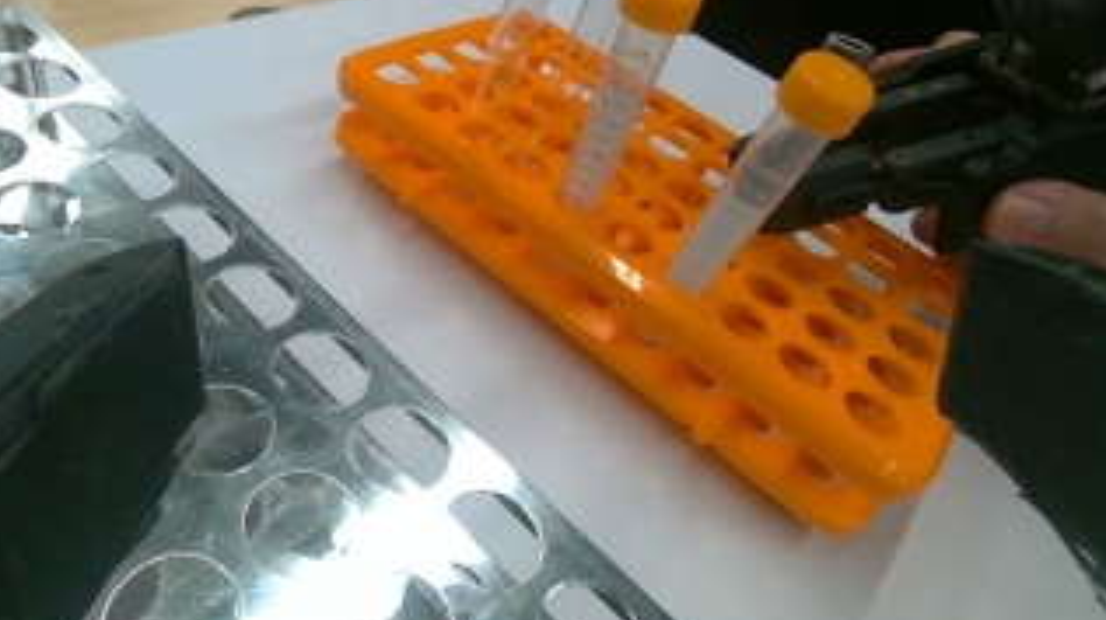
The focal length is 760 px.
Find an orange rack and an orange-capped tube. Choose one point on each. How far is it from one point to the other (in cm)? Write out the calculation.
Orange rack: pixel (792, 362), depth: about 23.6 cm
Orange-capped tube: pixel (827, 92), depth: about 17.9 cm
Offset in the image plane: about 7.3 cm
Depth offset = 23.6 - 17.9 = 5.7 cm
Distance = sqrt(offset in the image plane^2 + depth offset^2) = sqrt(7.3^2 + 5.7^2) = 9.3 cm
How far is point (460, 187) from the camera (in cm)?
27.2
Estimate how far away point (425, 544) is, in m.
0.13
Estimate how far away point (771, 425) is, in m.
0.24
